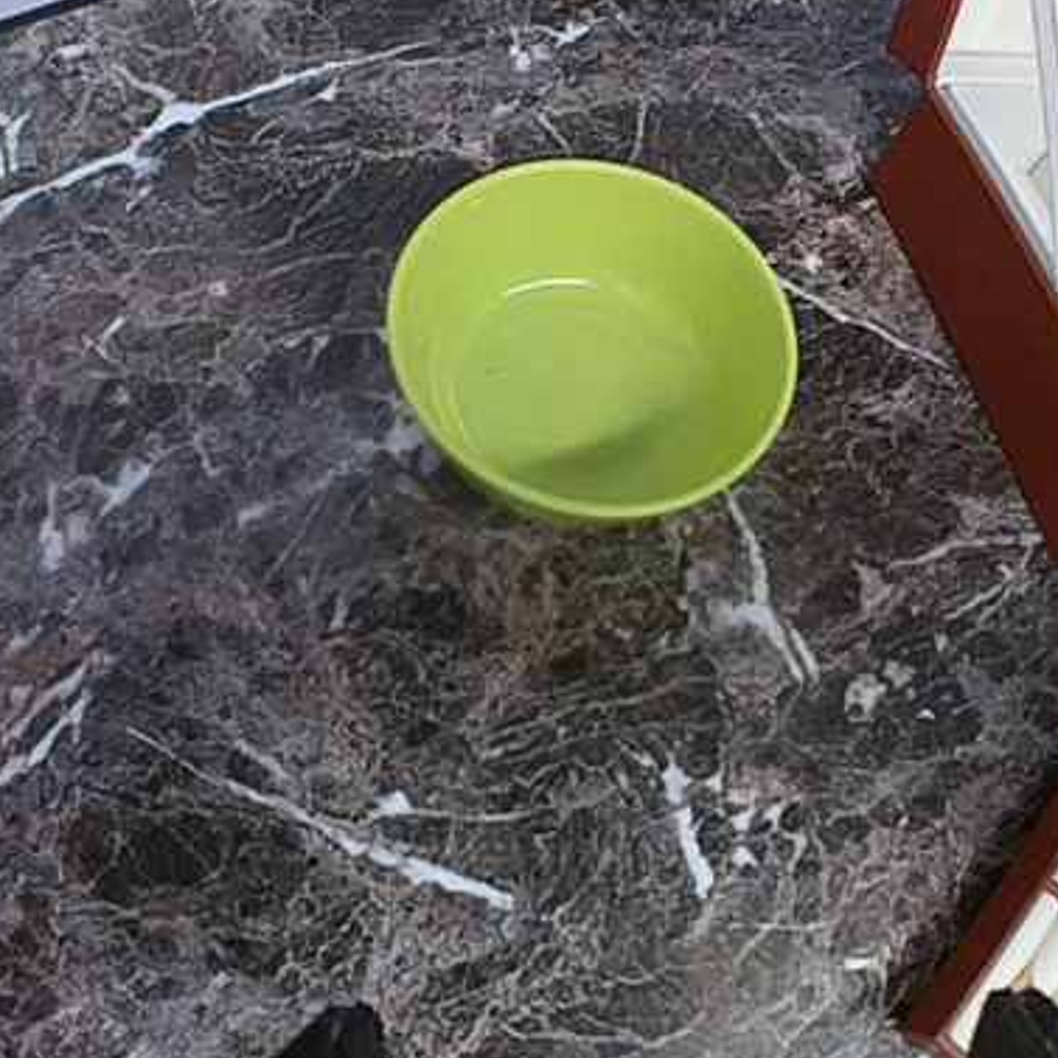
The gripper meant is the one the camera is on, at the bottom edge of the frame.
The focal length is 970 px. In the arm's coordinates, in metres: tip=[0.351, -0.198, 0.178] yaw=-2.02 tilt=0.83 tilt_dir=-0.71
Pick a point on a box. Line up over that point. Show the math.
Box: at (997, 315)
Going straight down, the gripper lands at: (514, 963)
Error right in the picture ≈ 0.156 m
Error up in the picture ≈ 0.208 m
Picture right, in the arm's axes = (cos(yaw), sin(yaw)) = (cos(-2.02), sin(-2.02)) = (-0.434, -0.901)
Picture up, in the arm's axes = (-sin(yaw), cos(yaw)) = (0.901, -0.434)
Move = error right × picture right + error up × picture up = 0.156 × (-0.434, -0.901) + 0.208 × (0.901, -0.434) = (0.120, -0.231) m
Goal = tip + move = (0.351, -0.198) + (0.120, -0.231) = (0.471, -0.429) m
Distance to move = √(0.120² + (-0.231)²) = 0.260 m
Lined up before moving (within 0.02 m)? 0.260 ≥ 0.02, so no
